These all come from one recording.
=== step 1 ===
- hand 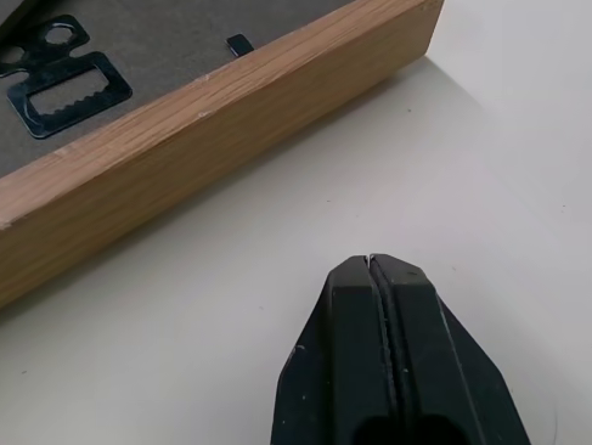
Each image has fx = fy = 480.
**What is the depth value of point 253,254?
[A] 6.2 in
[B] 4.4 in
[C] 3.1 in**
[B]

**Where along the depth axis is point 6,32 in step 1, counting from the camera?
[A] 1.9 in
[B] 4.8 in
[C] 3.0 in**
[B]

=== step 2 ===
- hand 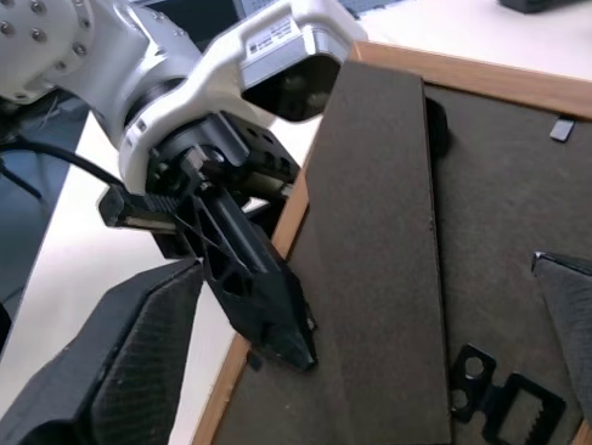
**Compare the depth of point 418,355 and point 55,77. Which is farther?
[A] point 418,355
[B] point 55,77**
[B]

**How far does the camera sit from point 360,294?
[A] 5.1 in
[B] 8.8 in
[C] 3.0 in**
[A]

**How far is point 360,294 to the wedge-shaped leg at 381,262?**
0.4 in

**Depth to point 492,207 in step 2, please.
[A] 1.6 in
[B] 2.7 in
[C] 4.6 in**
[C]

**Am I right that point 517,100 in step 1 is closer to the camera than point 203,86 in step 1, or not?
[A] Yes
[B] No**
[B]

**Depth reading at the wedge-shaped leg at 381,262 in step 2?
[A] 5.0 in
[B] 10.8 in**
[A]

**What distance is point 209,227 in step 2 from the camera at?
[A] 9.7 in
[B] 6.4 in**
[B]

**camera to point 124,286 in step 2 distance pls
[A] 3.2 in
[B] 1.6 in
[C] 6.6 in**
[A]

